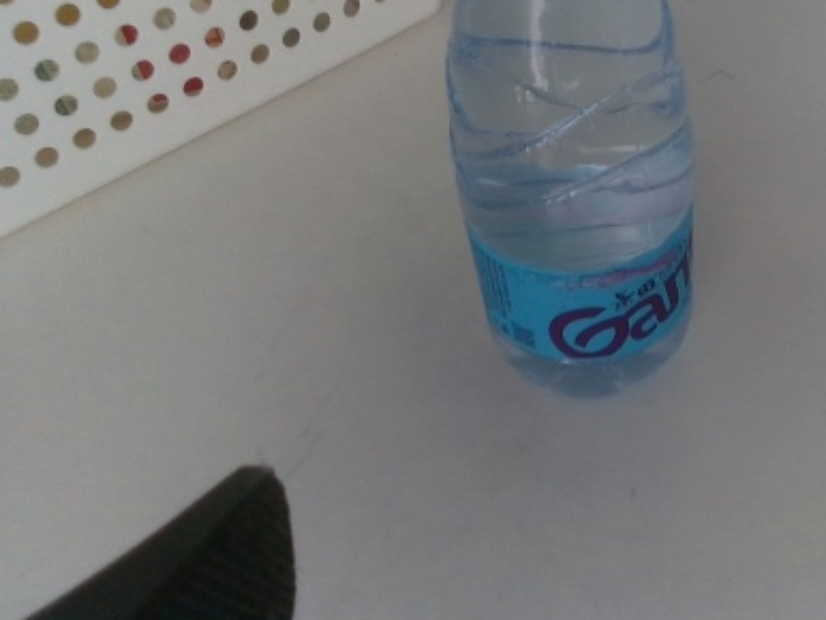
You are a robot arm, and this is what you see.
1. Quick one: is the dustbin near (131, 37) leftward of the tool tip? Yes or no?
yes
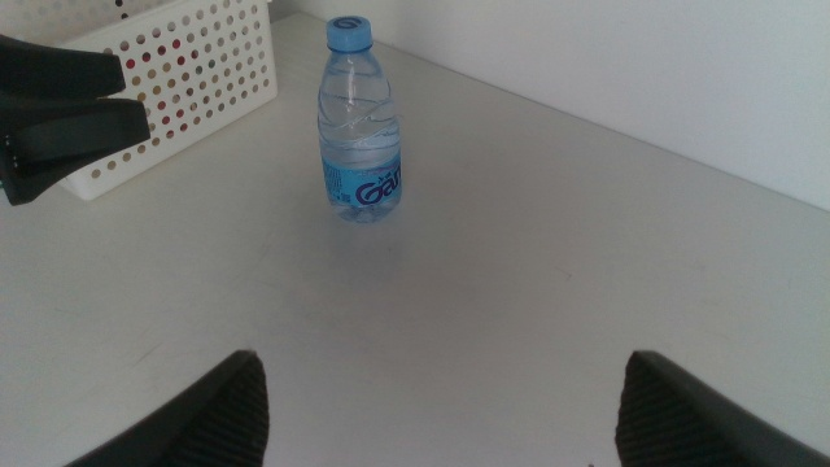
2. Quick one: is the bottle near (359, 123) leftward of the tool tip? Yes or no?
yes
